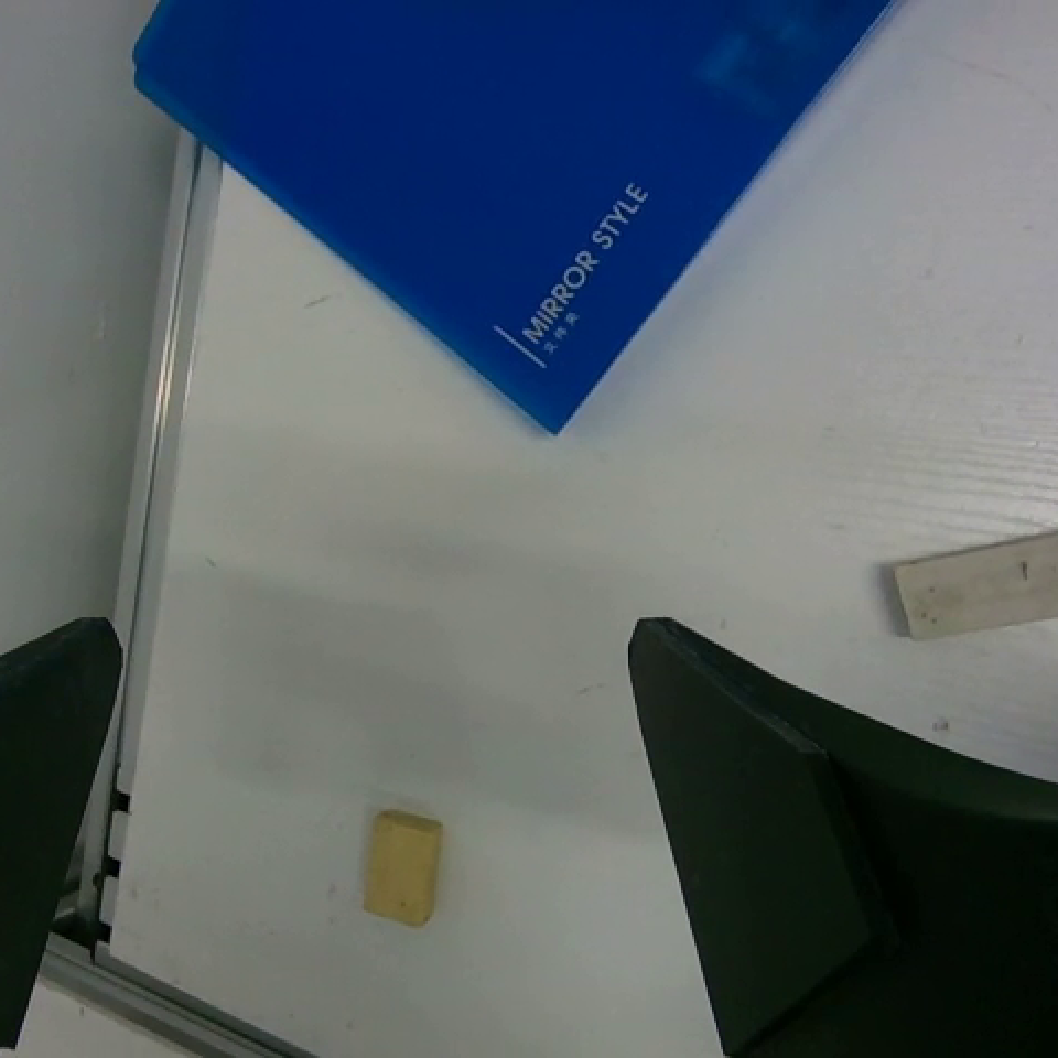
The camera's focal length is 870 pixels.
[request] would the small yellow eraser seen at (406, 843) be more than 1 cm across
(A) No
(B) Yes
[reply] B
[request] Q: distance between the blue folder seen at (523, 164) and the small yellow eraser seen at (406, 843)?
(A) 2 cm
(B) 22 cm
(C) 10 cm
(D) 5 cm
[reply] B
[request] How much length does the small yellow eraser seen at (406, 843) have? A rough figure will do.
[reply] 3 cm
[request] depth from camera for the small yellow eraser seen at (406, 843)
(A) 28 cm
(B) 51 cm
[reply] A
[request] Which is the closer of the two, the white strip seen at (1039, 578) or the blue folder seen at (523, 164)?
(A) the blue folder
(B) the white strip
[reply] B
